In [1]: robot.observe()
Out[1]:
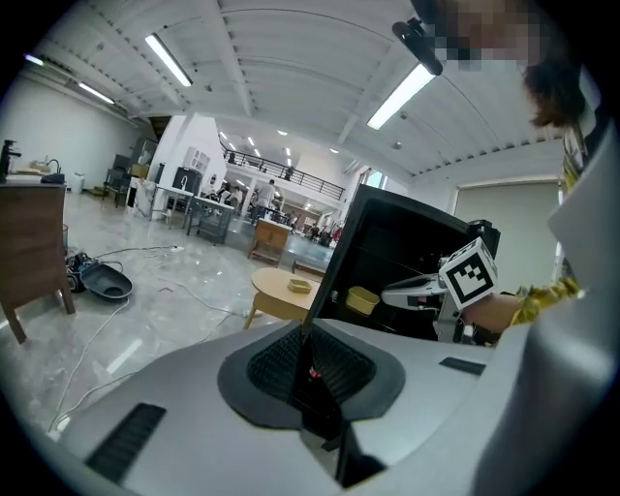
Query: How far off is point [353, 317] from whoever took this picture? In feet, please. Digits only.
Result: 1.7
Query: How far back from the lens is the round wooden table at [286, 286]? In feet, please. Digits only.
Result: 3.2
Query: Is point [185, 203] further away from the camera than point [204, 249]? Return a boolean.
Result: True
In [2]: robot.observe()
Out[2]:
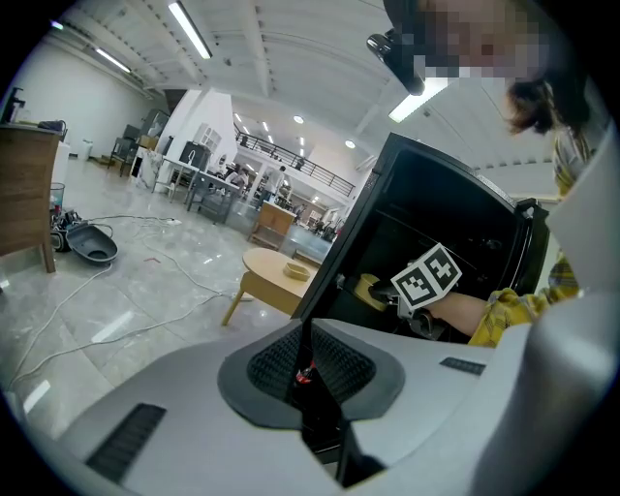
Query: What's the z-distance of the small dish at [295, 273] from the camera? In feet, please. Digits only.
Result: 2.7
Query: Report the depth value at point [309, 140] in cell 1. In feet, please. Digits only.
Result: 8.4
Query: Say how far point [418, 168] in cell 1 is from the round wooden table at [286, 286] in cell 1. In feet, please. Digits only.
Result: 11.3
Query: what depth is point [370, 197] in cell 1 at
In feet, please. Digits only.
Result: 1.2
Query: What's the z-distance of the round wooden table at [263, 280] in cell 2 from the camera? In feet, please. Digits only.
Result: 2.2
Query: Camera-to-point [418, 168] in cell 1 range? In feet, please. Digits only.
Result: 7.9
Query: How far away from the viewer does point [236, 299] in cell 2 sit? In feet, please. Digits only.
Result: 2.5
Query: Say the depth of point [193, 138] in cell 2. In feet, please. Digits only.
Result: 9.2
